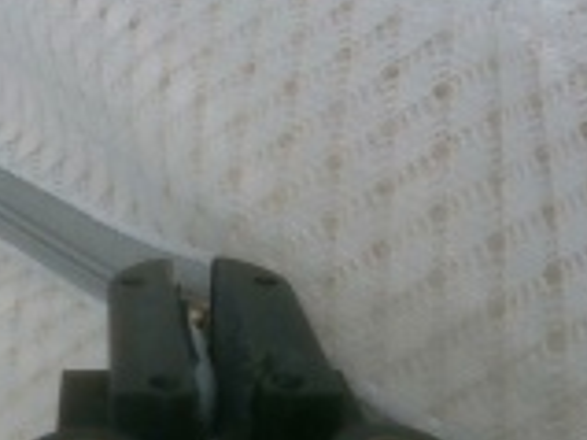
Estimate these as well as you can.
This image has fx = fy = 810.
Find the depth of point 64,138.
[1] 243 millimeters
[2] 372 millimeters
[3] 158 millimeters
[3] 158 millimeters
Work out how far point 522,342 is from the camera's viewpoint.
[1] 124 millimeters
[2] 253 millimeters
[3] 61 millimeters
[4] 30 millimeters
[1] 124 millimeters
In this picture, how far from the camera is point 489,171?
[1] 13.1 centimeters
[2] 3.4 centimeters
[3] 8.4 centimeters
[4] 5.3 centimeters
[1] 13.1 centimeters
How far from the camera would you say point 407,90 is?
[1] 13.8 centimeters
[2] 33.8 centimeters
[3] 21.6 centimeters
[1] 13.8 centimeters
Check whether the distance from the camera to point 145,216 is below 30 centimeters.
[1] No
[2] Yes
[2] Yes
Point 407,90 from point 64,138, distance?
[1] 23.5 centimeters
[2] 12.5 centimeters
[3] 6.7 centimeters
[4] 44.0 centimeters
[3] 6.7 centimeters
